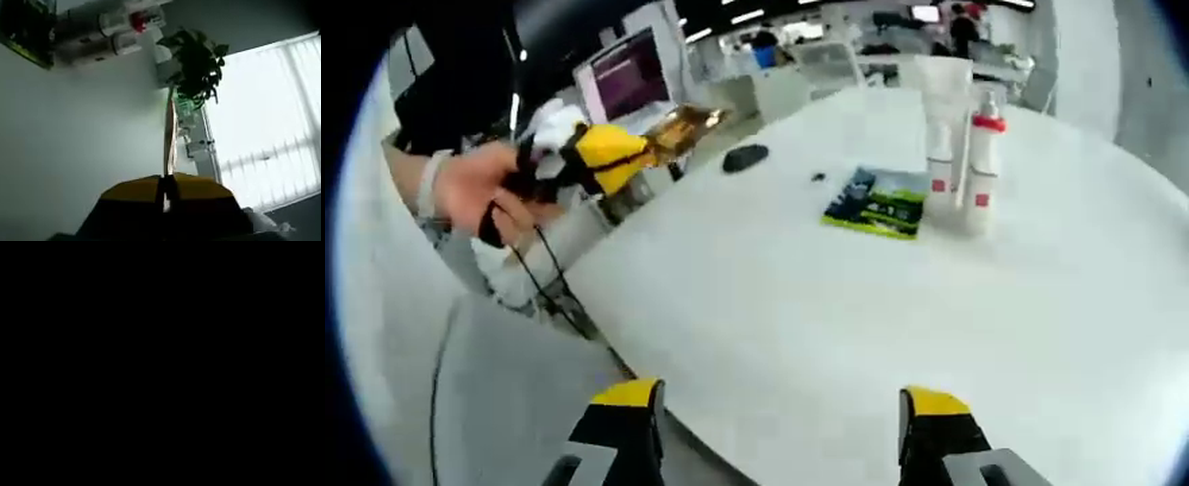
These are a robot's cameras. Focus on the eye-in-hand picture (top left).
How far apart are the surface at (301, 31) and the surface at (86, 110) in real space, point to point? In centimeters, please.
The distance is about 293.7 centimeters.
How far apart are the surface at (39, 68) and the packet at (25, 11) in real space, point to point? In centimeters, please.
The distance is about 7.8 centimeters.
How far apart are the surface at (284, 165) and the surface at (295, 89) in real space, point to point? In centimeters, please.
The distance is about 83.9 centimeters.
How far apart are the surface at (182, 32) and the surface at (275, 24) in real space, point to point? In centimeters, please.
The distance is about 197.2 centimeters.
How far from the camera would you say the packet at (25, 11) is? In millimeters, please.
The camera is 265 millimeters from the packet at (25, 11).
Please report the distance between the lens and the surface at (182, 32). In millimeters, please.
Somewhere near 1210 millimeters.
